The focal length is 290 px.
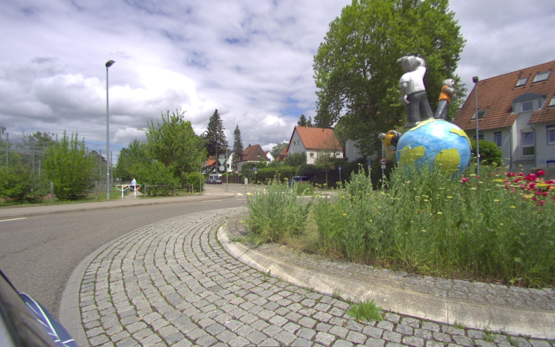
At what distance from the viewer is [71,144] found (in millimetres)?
16541

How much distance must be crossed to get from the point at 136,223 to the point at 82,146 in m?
10.2

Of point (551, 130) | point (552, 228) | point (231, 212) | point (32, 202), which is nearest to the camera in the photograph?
point (552, 228)

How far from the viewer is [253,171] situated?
69843 mm

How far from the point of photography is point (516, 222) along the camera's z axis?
331 centimetres

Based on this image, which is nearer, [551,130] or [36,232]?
[36,232]

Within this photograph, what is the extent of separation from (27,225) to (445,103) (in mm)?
13469

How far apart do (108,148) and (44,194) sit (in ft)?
13.3

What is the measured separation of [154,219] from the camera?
10557mm

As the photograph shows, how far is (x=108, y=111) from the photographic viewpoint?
17.7 meters

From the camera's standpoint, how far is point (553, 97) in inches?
938

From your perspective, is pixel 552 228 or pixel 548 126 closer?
pixel 552 228

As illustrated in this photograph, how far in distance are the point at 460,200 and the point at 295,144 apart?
5692 centimetres

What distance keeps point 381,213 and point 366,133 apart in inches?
1249

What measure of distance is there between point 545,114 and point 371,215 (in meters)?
28.0

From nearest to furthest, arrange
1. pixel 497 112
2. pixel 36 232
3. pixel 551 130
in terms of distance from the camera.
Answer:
pixel 36 232 → pixel 551 130 → pixel 497 112

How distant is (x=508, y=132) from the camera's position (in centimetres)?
2520

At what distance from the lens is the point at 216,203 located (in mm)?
18603

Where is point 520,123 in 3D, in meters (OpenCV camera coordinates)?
(21.46, -4.17, 25.07)

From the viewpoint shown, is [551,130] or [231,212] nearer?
[231,212]

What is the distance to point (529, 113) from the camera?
80.4 ft

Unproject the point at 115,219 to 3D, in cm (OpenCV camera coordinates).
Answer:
(-586, 172, 1073)

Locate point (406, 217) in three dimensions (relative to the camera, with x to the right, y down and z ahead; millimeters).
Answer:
(2074, 680, 4473)
